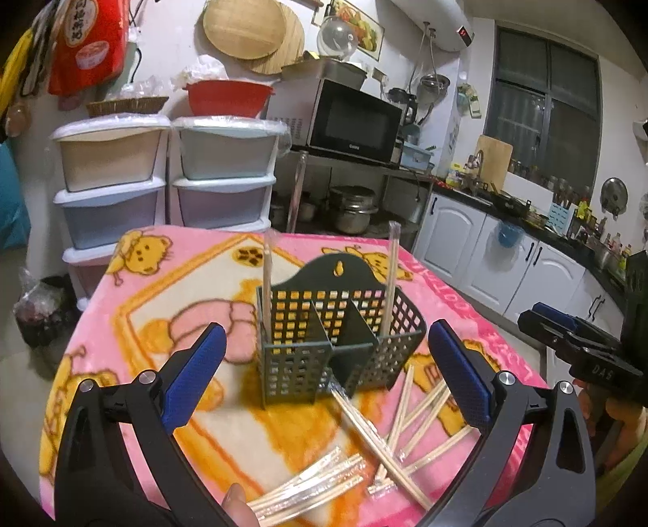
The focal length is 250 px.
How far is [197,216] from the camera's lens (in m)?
0.673

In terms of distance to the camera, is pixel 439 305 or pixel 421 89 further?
pixel 421 89

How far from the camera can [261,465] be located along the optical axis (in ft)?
0.578

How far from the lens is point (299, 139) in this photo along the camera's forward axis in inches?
31.53

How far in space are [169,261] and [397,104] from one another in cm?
122.0

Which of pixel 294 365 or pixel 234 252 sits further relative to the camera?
pixel 234 252

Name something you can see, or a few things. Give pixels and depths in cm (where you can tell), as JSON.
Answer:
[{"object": "microwave", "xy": [348, 118], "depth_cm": 79.3}, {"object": "dark green perforated utensil holder", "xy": [336, 341]}, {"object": "pink cartoon blanket", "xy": [170, 292], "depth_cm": 37.0}]

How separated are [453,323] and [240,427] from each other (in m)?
0.418

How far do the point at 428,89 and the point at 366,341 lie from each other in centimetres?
206.4

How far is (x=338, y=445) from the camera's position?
21.4cm

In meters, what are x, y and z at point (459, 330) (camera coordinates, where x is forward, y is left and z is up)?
(0.426, -0.269, -0.142)

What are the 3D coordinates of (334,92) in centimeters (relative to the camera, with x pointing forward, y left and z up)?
(71.7, -3.7, 56.4)

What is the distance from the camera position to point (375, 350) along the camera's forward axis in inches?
9.27

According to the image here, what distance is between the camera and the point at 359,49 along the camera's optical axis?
1082 millimetres

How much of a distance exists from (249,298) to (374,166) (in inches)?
33.44

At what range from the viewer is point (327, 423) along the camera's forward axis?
238 mm

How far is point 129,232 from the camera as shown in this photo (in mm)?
476

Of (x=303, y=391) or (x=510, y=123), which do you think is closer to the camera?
(x=303, y=391)
